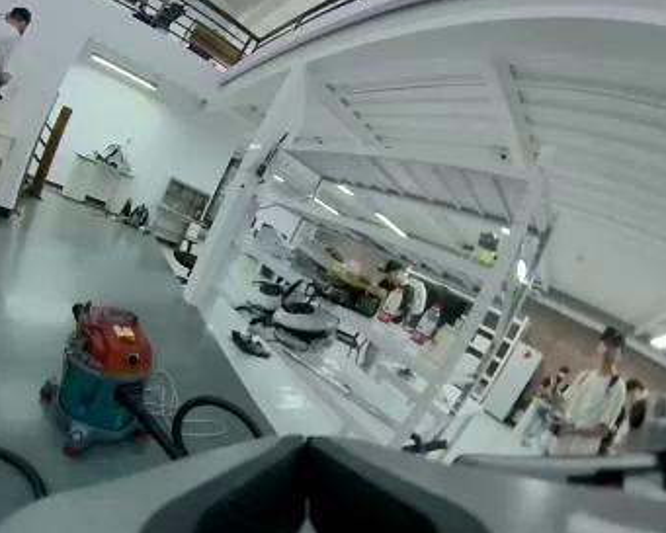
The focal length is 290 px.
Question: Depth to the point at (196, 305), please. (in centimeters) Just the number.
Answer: 244.0

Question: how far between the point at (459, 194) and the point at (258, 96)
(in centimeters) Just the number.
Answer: 322.2

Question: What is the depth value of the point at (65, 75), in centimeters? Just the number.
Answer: 186.7

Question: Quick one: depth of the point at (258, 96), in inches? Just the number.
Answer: 142.9

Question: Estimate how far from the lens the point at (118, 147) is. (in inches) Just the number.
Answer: 163.1

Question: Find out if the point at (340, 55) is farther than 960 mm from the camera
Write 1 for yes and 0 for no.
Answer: 1

